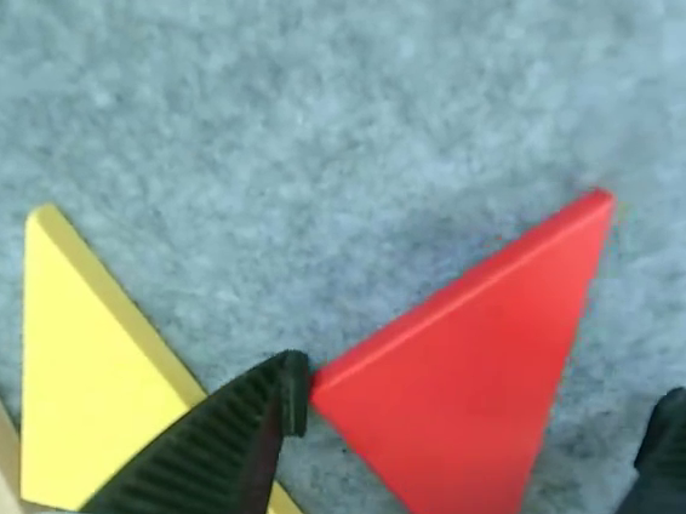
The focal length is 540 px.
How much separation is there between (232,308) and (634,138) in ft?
0.27

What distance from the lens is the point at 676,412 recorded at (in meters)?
0.10

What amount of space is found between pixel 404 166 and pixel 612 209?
0.128 ft

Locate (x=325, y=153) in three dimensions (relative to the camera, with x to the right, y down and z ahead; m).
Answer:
(-0.003, -0.019, 0.099)

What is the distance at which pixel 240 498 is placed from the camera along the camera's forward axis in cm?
8.3

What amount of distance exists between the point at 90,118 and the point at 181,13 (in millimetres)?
25

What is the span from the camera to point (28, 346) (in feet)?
0.35

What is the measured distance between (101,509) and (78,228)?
54 mm

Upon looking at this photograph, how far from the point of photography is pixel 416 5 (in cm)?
9.0

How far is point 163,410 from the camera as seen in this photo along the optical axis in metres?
0.11

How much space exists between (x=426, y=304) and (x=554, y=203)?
3.0cm

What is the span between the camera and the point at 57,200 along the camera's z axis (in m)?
0.11

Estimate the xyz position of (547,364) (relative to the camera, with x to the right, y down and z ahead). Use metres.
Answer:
(0.039, 0.020, 0.104)

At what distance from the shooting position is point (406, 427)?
110 millimetres

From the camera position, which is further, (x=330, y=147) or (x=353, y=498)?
(x=353, y=498)

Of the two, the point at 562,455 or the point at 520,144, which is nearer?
the point at 520,144

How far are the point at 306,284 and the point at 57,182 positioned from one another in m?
0.05

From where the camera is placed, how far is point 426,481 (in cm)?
11.6

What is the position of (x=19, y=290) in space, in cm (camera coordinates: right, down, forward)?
(-6.7, 0.7, 11.3)

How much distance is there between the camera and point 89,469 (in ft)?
0.39
